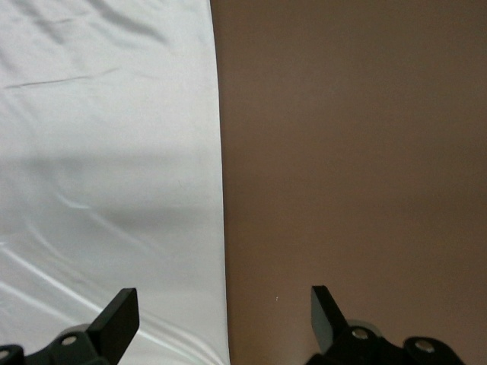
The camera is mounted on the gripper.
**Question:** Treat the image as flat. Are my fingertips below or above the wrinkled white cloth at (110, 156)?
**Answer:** In the image, the fingertips are below the wrinkled white cloth at (110, 156).

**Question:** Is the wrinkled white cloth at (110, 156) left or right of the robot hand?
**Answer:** Left for the wrinkled white cloth at (110, 156).

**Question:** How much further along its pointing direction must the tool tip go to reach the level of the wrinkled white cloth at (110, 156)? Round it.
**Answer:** The wrinkled white cloth at (110, 156) is 31 cm ahead.

